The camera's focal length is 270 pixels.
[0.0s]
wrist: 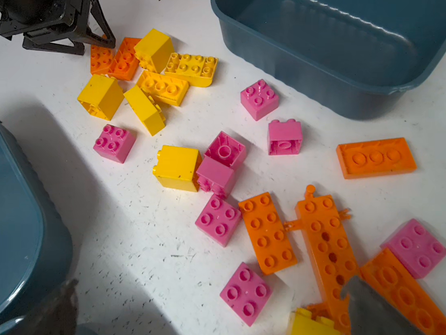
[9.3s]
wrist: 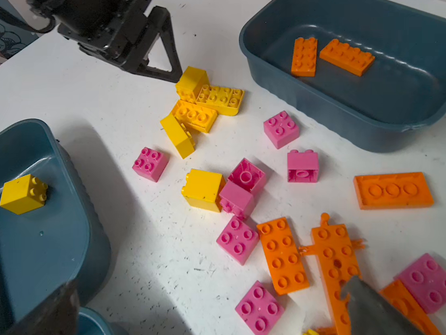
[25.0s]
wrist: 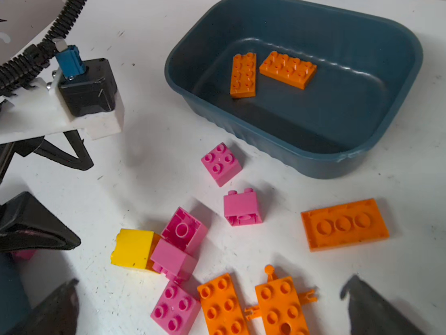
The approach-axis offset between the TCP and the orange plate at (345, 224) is 118 mm.
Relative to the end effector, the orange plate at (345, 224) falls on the right.
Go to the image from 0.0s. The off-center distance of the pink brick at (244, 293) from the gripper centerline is 26 mm right.
